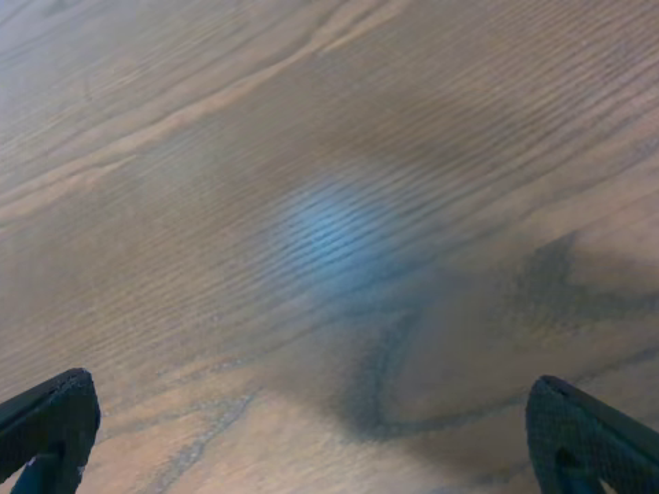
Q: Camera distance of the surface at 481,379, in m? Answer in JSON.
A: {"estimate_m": 0.182}
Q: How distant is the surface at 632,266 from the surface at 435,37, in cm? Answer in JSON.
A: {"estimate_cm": 16.7}
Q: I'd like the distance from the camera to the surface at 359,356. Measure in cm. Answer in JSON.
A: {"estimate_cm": 19.8}
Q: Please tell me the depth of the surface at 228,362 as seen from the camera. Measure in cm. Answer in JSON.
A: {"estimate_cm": 21.2}
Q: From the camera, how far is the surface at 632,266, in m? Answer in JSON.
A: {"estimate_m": 0.186}
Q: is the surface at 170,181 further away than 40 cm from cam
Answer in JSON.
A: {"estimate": false}
